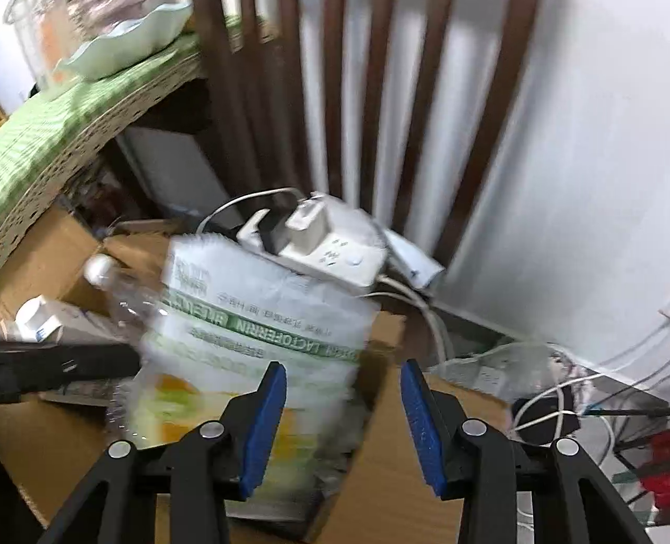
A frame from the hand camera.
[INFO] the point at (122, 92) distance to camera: 25.2 cm
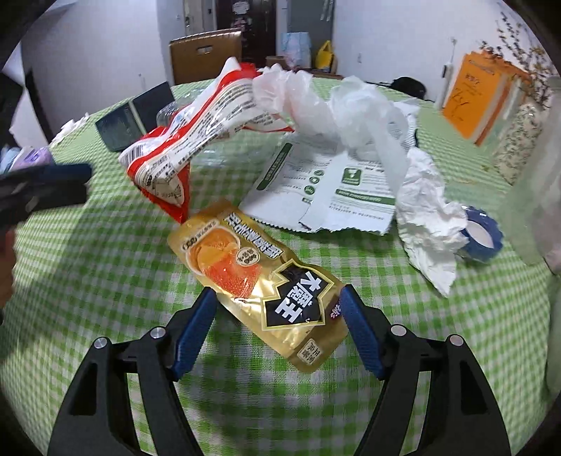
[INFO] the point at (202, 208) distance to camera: 16.8 cm
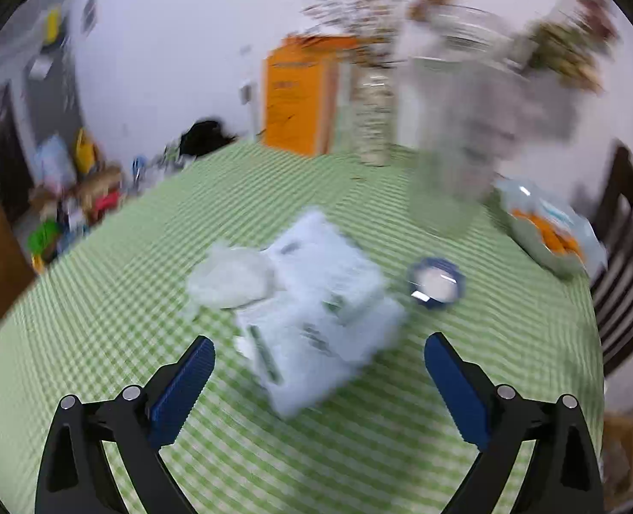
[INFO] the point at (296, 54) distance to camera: 39.9 cm
